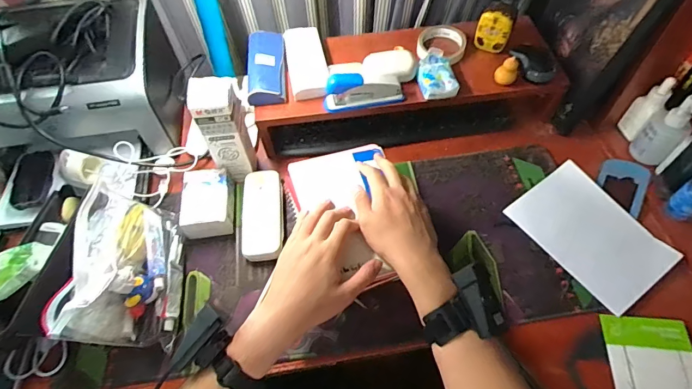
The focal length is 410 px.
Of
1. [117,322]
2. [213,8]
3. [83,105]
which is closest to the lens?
[117,322]

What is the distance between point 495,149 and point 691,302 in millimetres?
353

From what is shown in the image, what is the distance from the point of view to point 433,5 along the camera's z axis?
0.765 metres

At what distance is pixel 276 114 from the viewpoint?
2.216 feet

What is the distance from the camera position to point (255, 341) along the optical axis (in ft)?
1.494

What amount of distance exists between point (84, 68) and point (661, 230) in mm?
931

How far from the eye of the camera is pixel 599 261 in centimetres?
60.1

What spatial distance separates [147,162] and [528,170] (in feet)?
2.147

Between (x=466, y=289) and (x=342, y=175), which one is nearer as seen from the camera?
(x=466, y=289)

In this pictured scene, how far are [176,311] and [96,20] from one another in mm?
468

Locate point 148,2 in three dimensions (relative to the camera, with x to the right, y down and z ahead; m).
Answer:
(-0.335, -0.326, 0.690)

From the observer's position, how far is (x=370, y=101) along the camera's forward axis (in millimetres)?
667

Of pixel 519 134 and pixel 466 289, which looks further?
pixel 519 134

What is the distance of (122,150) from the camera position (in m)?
0.668

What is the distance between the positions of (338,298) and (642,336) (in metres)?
0.411

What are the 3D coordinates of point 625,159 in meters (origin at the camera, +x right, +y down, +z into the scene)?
(0.479, -0.060, 0.697)

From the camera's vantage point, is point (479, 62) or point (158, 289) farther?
point (479, 62)

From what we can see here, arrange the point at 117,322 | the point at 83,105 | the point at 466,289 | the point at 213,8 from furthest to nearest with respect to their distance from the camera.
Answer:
the point at 213,8 > the point at 83,105 > the point at 117,322 > the point at 466,289

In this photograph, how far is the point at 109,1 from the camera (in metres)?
0.653

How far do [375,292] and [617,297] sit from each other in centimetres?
33.8

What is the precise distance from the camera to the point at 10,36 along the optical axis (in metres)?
0.633

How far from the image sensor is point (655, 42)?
1.905 feet

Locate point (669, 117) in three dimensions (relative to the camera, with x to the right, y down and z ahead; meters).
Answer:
(0.488, -0.116, 0.612)
